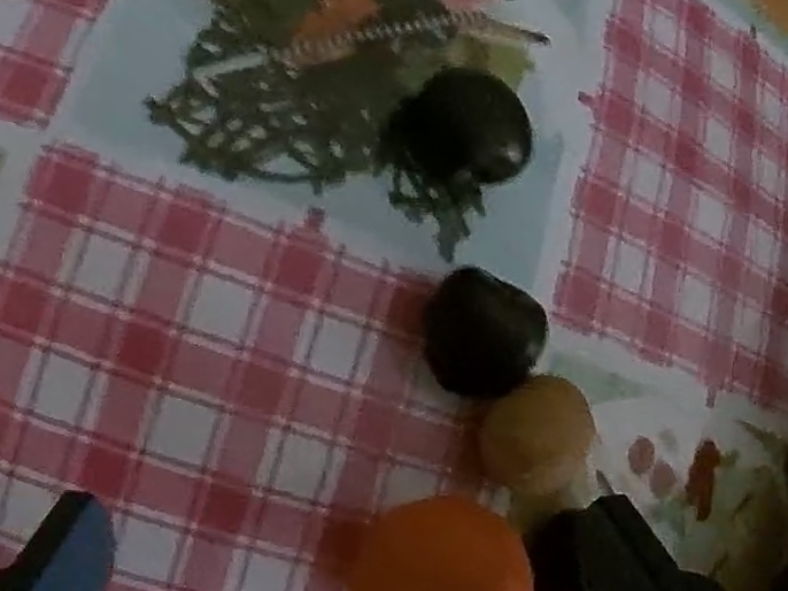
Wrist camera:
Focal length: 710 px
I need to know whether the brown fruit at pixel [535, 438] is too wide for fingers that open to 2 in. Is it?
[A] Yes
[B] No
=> B
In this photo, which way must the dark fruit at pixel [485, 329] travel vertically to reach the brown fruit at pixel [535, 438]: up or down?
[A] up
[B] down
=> B
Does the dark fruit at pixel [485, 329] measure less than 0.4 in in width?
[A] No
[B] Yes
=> A
